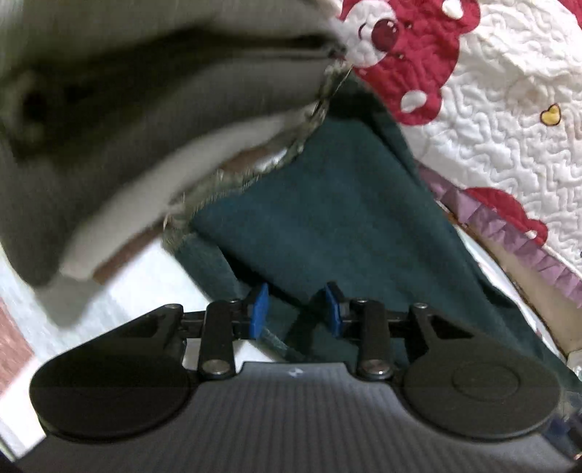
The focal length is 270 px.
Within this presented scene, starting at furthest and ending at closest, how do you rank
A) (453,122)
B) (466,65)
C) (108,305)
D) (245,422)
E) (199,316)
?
1. (453,122)
2. (466,65)
3. (108,305)
4. (199,316)
5. (245,422)

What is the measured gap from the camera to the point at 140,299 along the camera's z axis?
6.30 inches

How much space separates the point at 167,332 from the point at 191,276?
117mm

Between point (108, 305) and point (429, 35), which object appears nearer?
point (108, 305)

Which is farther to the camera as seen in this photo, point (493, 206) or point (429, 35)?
point (493, 206)

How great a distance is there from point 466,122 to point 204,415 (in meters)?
0.399

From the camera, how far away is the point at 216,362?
65 millimetres

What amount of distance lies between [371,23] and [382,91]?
4.06 inches

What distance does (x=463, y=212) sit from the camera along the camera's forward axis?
361 millimetres

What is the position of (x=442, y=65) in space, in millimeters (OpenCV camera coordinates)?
(195, -209, 273)

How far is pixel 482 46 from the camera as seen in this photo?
0.740 feet

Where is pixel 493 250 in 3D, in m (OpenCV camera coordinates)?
(0.332, 0.043, 0.362)

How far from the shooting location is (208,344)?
0.072 m

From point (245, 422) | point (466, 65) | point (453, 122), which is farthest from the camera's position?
point (453, 122)

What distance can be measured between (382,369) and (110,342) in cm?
7.8

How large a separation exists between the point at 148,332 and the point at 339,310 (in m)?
0.073

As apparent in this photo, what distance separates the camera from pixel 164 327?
0.075 m

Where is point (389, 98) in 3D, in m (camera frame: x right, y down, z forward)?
(0.134, -0.176, 0.333)

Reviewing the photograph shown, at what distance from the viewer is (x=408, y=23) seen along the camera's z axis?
0.262 meters

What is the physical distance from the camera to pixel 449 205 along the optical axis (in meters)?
0.370

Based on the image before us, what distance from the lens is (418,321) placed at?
8.0cm

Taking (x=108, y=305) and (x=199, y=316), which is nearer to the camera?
(x=199, y=316)

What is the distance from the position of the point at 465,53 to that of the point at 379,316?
35.5cm
